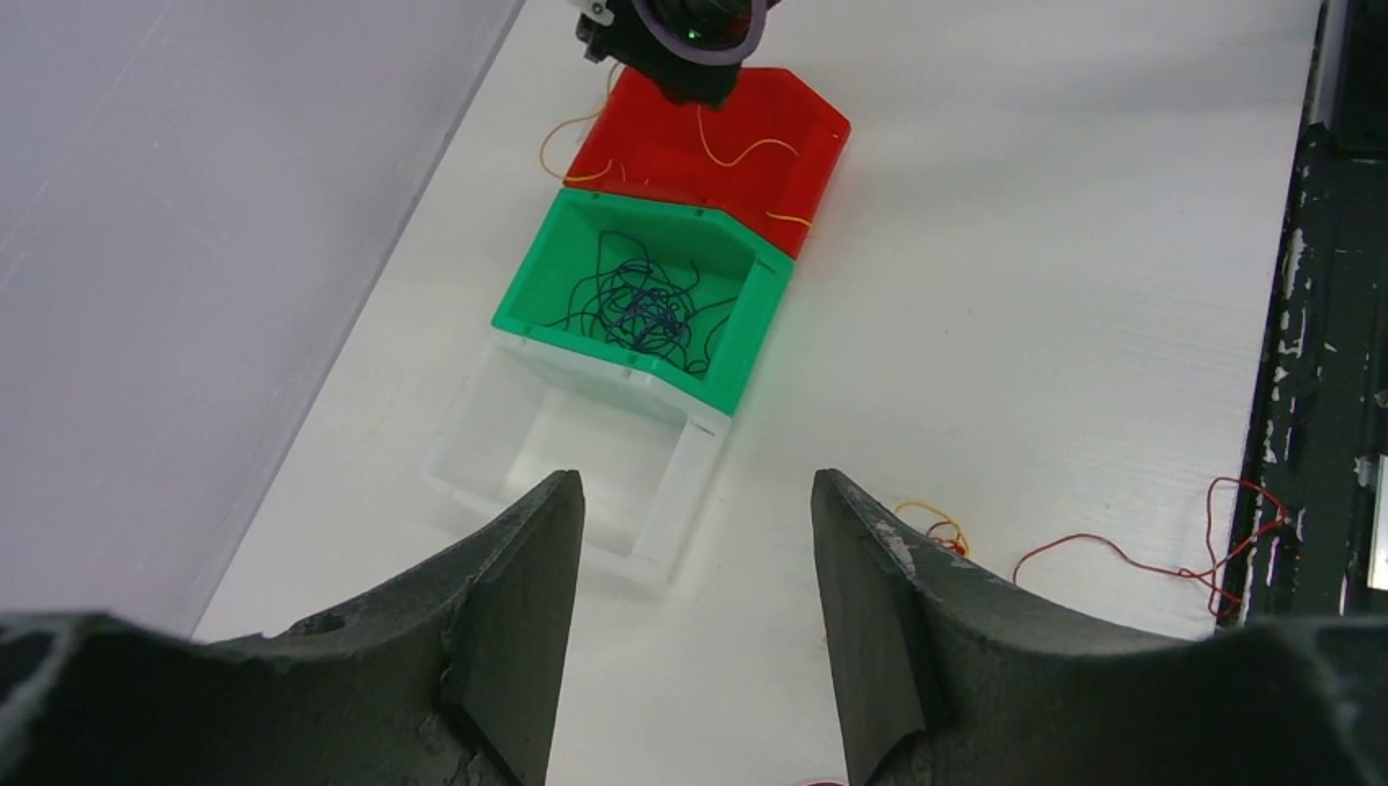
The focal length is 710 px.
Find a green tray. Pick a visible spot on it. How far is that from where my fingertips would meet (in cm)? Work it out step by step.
Where the fingertips would meet: at (696, 483), depth ≈ 14.9 cm
Green tray: at (721, 262), depth ≈ 51.9 cm
Ahead = object depth - fingertip depth = 51.9 - 14.9 = 37.0 cm
Right of the fingertips ≈ 1.3 cm
Down from the fingertips ≈ -11.5 cm
Straight-line distance = sqrt(ahead^2 + right^2 + down^2) = sqrt(37.0^2 + 1.3^2 + (-11.5)^2) = 38.8 cm
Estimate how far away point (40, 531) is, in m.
0.510
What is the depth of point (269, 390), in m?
0.639
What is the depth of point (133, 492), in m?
0.556
